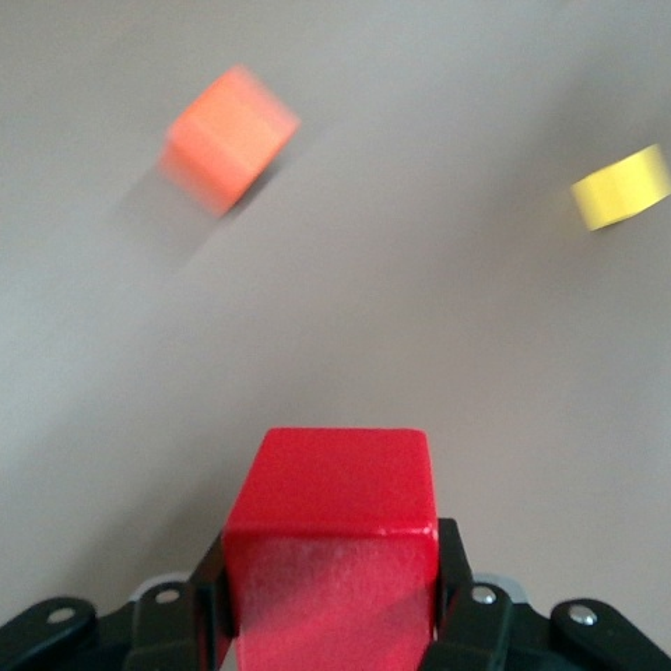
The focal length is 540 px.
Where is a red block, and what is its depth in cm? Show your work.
Pixel: (330, 534)
Edge pixels: (224, 550), (436, 550)
Apparent span = 436 − 224 = 212 px
True span ≈ 4.8 cm
Depth = focal length × true span / apparent span = 540 × 4.8 / 212 = 12.2 cm
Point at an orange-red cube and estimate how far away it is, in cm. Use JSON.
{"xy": [224, 140], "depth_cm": 31.4}
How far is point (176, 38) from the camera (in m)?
0.34
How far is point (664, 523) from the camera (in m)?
0.52
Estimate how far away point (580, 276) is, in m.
0.50
